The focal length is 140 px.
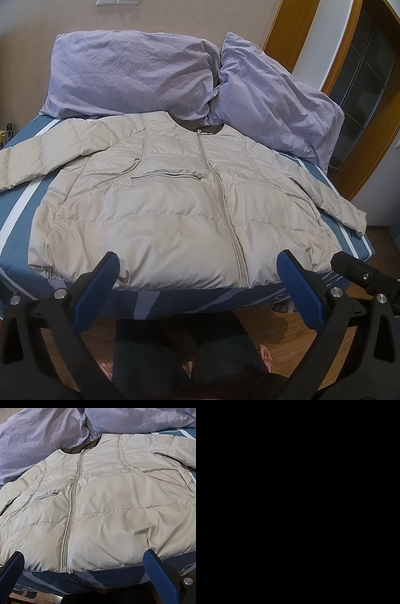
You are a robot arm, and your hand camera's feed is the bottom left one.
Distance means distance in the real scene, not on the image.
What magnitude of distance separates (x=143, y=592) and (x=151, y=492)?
1.007 ft

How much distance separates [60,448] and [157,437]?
0.419 meters

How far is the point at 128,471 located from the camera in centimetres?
31.0

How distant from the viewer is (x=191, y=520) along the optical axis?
19.0 centimetres

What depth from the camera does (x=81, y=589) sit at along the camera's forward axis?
10.06 inches

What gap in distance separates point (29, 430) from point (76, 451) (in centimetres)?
25.8

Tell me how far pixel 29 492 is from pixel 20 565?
0.390 m

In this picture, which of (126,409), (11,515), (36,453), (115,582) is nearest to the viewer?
(115,582)

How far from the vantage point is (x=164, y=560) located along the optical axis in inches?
7.12

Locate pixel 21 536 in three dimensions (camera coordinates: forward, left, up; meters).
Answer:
(0.262, 0.158, -0.064)

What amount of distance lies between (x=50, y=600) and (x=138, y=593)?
2.713 ft

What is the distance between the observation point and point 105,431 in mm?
560

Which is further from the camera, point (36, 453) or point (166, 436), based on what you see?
point (36, 453)

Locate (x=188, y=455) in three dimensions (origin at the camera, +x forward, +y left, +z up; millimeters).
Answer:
(295, -233, 128)

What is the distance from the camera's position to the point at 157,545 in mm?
180

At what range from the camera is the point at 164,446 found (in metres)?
0.341

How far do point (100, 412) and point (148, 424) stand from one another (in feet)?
0.659

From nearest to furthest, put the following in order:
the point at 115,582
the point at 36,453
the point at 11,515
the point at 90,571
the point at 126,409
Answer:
the point at 90,571, the point at 115,582, the point at 11,515, the point at 126,409, the point at 36,453

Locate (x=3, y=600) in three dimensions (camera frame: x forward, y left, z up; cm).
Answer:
(5.9, 5.8, -6.0)

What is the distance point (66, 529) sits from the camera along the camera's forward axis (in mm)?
256

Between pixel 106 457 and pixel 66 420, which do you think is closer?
pixel 106 457

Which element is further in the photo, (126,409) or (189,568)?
(126,409)

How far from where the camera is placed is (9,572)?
0.250ft
